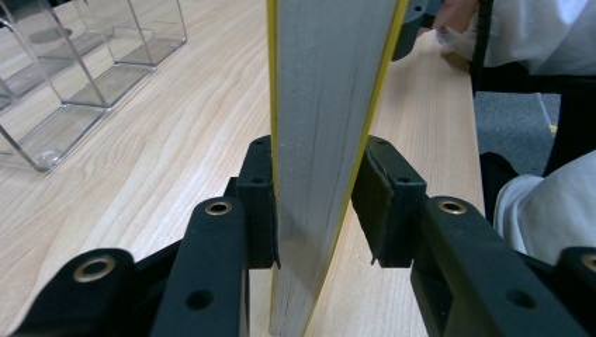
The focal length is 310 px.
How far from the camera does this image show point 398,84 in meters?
0.309

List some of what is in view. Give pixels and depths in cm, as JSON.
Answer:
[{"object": "yellow book", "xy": [326, 127], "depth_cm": 6.4}]

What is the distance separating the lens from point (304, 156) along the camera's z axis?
68 mm

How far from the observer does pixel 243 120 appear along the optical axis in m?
0.270

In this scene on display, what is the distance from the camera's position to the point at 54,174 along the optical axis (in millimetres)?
225

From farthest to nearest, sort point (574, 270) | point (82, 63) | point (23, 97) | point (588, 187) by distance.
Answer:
point (23, 97)
point (82, 63)
point (588, 187)
point (574, 270)

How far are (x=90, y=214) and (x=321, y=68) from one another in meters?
0.208

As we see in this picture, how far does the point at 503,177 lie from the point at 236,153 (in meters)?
0.290

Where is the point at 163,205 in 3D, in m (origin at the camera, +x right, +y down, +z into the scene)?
(-0.091, 0.025, 0.205)

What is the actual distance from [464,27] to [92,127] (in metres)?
0.368

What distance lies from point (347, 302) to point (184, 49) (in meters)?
0.336

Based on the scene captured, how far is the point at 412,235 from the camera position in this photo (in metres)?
0.082

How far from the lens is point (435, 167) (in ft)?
0.752

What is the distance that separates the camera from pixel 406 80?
12.40 inches

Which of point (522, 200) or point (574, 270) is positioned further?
point (522, 200)

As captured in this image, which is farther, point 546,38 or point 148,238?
point 546,38

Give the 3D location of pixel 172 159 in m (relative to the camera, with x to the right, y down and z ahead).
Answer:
(-0.097, -0.007, 0.236)

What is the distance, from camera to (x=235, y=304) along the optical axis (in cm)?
4.8
